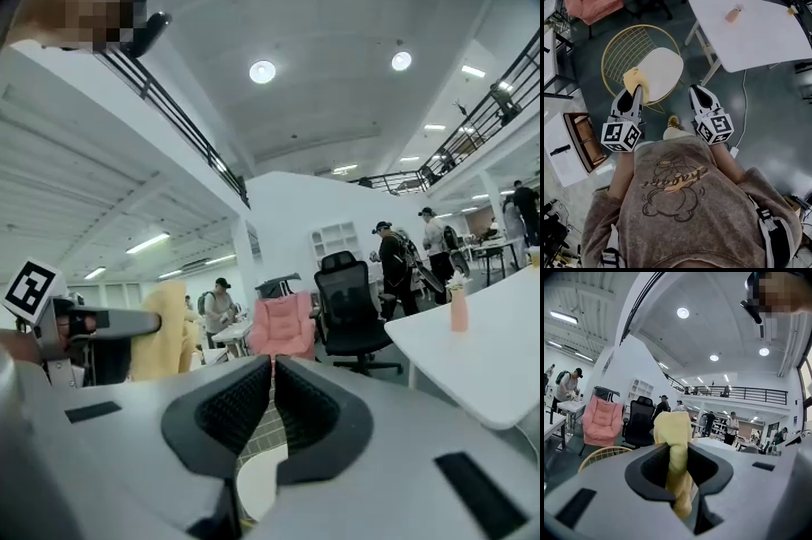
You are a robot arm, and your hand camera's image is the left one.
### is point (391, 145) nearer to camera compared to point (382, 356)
No

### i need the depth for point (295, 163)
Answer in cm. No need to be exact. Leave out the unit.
664

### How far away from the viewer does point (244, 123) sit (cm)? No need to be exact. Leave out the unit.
434

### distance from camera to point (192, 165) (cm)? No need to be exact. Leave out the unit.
168

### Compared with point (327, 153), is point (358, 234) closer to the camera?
Yes

